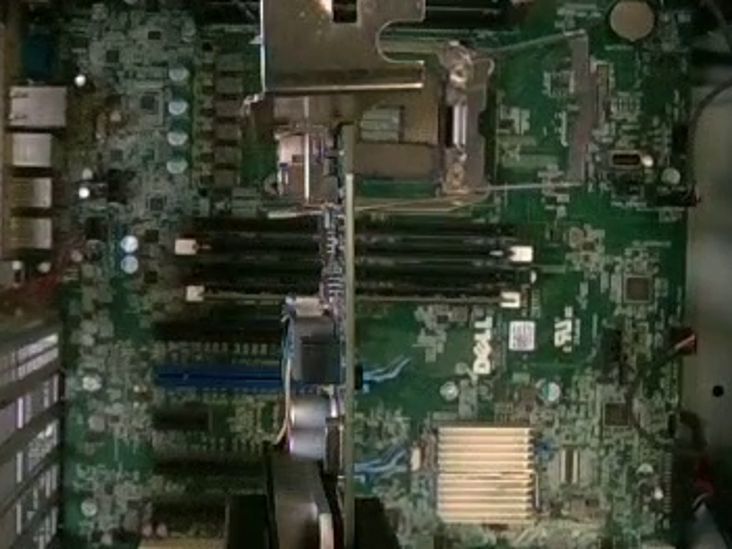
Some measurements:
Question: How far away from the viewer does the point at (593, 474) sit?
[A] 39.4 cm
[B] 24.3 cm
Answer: [A] 39.4 cm

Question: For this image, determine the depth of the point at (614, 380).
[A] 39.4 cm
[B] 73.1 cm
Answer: [A] 39.4 cm

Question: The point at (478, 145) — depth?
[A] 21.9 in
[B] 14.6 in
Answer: [B] 14.6 in

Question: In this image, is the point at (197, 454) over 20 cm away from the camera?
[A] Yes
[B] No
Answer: [A] Yes

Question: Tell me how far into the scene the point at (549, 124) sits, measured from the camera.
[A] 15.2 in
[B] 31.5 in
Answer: [A] 15.2 in

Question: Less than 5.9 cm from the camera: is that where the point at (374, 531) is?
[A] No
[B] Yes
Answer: [A] No

